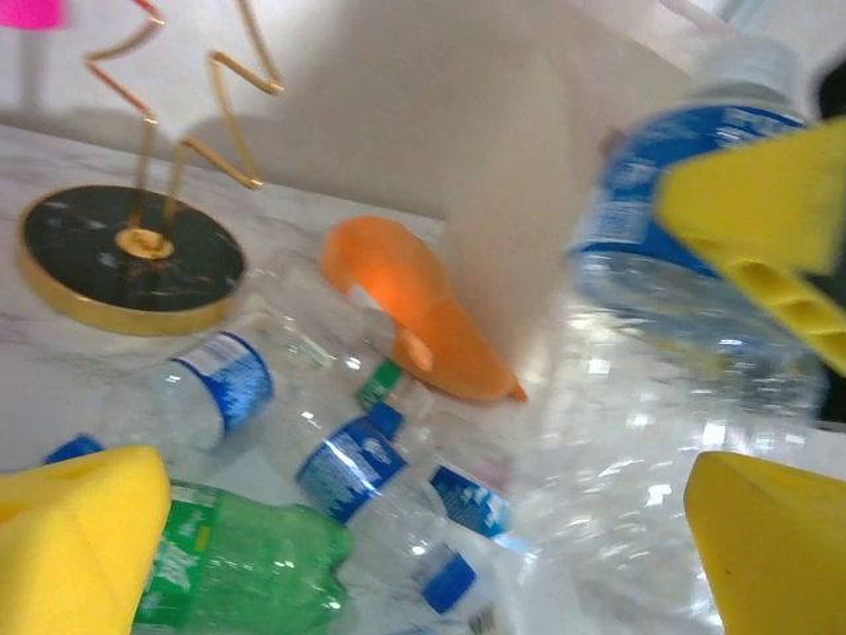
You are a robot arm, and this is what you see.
If fog creeps into the image from the bottom edge, which of the green bottle at (242, 565) or the Pocari Sweat bottle at (636, 271) is swallowed first?
Answer: The green bottle.
After mirroring the image left-to-right, on which side of the gripper, left or right, would the green bottle at (242, 565) sit?
Answer: Right.
If this image were shown on a transparent display and viewed from its front, is the Pocari Sweat bottle at (636, 271) to the right or left of the green bottle at (242, 565)?
Answer: Right.
Shifting the gripper to the camera's left: is that moving closer to the Pocari Sweat bottle at (636, 271)?
Answer: No.
